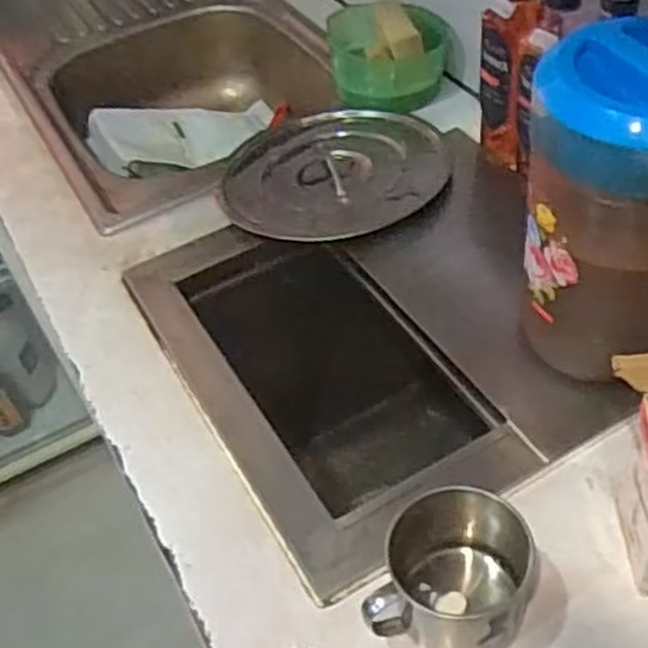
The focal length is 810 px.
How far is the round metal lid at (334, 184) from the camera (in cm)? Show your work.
Opposite edges: (219, 199), (450, 150)
Actual size ≈ 27.4 cm
Size in the image = sqrt((450 - 219)^2 + (199 - 150)^2) = 236 px
Distance = focal length * actual size / size in the image = 810 * 27.4 / 236 = 94.0 cm
